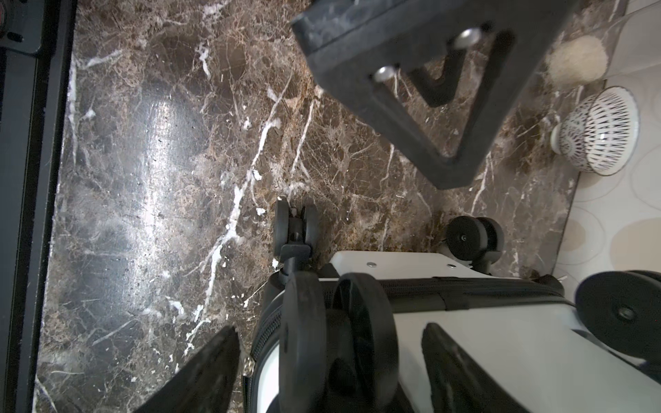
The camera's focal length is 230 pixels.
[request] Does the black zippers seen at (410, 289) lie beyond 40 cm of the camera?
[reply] No
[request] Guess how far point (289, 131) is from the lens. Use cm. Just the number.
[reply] 27.0
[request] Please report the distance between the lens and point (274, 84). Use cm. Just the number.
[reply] 26.0
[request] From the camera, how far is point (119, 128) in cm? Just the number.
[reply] 23.0
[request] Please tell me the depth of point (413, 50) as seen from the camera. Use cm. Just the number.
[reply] 6.2
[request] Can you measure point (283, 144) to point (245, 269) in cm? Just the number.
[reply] 14.6
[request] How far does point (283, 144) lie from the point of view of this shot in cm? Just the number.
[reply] 27.1
